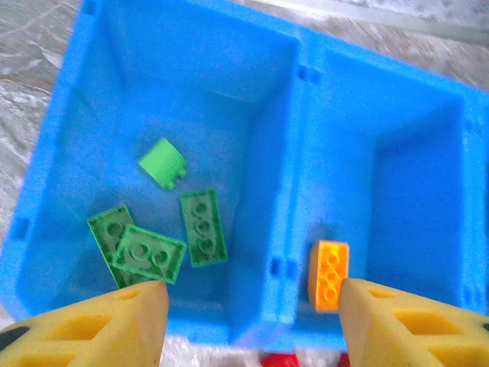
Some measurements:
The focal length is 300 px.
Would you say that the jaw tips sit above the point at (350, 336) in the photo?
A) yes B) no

A) yes

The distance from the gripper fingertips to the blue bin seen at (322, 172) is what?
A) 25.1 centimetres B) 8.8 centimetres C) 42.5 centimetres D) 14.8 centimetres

A) 25.1 centimetres

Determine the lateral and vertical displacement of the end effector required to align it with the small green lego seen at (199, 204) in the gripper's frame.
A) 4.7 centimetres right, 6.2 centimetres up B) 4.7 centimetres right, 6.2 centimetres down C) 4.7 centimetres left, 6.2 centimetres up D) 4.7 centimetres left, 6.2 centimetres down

D) 4.7 centimetres left, 6.2 centimetres down

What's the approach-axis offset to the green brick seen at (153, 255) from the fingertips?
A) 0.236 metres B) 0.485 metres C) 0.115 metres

C) 0.115 metres

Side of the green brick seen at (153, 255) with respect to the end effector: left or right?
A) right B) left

B) left

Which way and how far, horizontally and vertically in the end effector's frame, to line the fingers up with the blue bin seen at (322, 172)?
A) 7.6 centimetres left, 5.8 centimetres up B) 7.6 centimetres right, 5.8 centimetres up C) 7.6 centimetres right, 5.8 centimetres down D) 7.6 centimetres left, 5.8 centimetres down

C) 7.6 centimetres right, 5.8 centimetres down

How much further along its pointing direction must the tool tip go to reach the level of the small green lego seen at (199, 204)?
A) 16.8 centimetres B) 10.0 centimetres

A) 16.8 centimetres

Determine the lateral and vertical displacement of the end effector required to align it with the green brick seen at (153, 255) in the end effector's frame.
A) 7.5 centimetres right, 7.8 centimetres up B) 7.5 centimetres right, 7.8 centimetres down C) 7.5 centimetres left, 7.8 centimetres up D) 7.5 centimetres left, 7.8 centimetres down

D) 7.5 centimetres left, 7.8 centimetres down

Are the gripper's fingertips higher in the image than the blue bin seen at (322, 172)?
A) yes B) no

B) no

